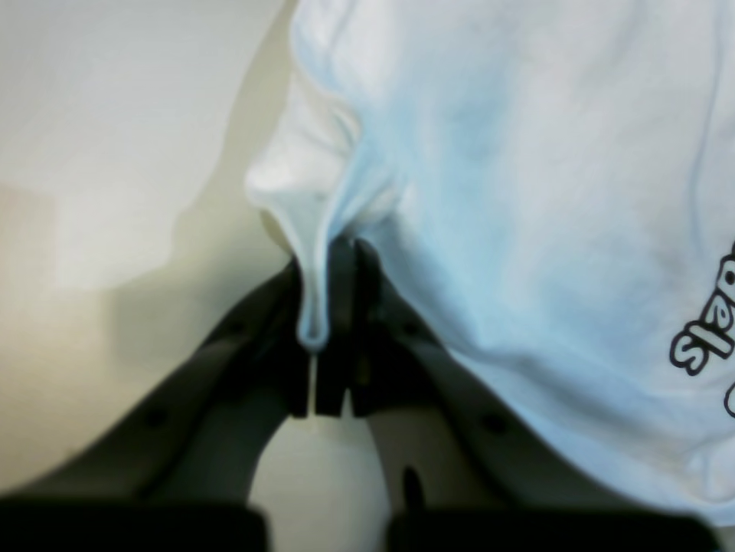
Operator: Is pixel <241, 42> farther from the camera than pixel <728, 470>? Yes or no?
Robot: No.
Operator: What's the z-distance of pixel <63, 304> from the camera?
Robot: The depth of pixel <63, 304> is 4.7 inches.
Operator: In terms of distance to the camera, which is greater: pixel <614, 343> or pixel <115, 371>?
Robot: Of pixel <614, 343> and pixel <115, 371>, the one farther from the camera is pixel <614, 343>.
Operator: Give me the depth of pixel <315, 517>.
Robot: The photo places pixel <315, 517> at a depth of 5.9 inches.
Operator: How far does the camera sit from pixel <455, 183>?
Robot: In camera coordinates, pixel <455, 183> has a depth of 5.5 inches.
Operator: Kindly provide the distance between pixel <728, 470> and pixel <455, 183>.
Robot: Pixel <728, 470> and pixel <455, 183> sit about 6.4 inches from each other.
